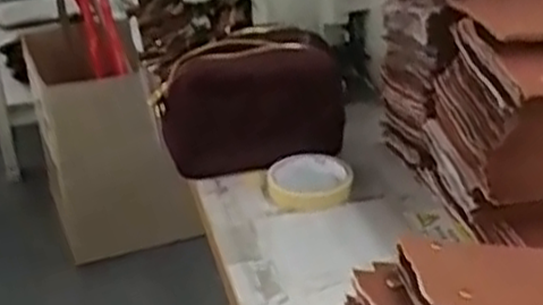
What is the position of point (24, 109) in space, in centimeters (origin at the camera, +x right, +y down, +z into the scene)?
(-52.1, -9.0, 177.3)

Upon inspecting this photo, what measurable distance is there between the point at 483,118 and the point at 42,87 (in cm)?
112.0

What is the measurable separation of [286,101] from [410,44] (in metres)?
0.155

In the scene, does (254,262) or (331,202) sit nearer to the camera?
(254,262)

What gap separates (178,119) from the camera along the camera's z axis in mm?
844

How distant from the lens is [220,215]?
2.685 feet

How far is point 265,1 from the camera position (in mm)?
1005

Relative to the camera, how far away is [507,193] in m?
0.698

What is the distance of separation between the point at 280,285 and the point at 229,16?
0.446 meters

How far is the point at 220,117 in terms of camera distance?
2.873 ft

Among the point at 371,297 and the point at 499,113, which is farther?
the point at 499,113

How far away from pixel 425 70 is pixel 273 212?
20.0 centimetres

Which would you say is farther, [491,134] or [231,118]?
[231,118]

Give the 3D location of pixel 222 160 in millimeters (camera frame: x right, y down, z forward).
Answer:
(-52, 9, 887)

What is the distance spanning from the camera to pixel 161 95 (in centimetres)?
80.8

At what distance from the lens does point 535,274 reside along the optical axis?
0.512 metres

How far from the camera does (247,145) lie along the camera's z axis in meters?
0.912

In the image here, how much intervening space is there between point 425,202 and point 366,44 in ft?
0.915

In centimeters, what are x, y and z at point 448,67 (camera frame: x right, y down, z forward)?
(16.1, -7.7, 74.8)

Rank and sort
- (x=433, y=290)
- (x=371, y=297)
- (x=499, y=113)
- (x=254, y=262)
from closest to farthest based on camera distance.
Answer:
1. (x=433, y=290)
2. (x=371, y=297)
3. (x=499, y=113)
4. (x=254, y=262)

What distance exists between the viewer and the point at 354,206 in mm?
822

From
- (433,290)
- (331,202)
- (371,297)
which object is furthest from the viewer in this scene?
(331,202)

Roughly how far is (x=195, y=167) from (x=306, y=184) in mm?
130
